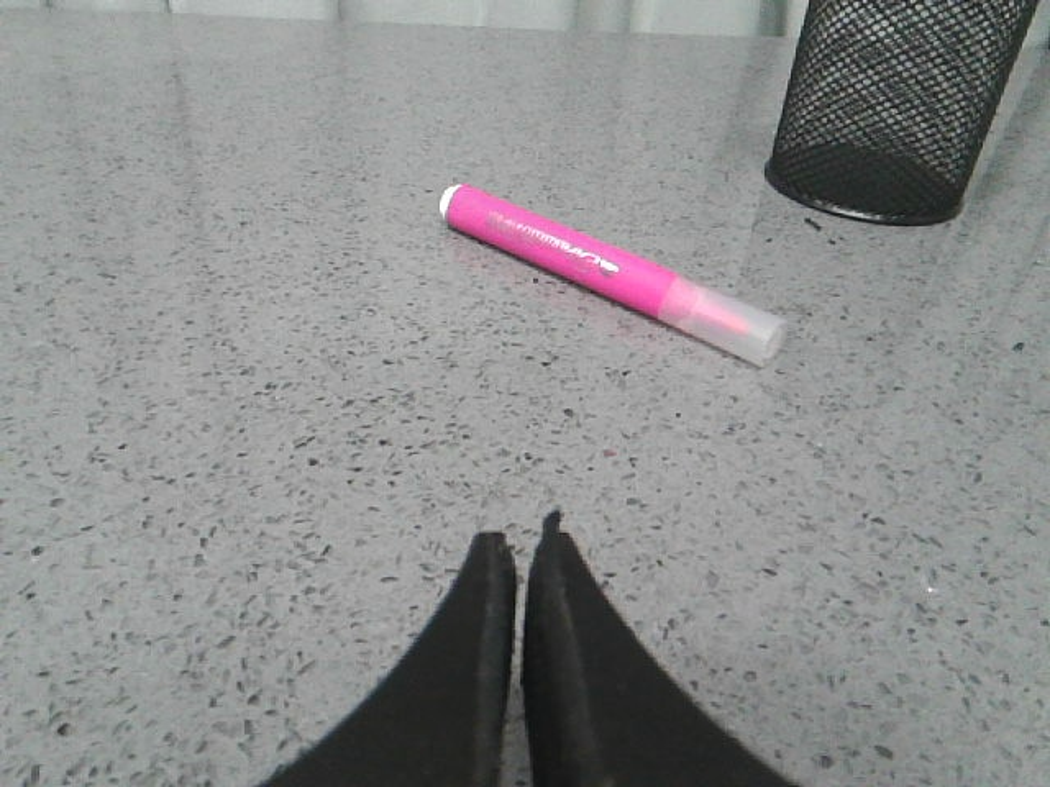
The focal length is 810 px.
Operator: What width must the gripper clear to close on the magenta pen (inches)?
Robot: approx. 0.6 inches
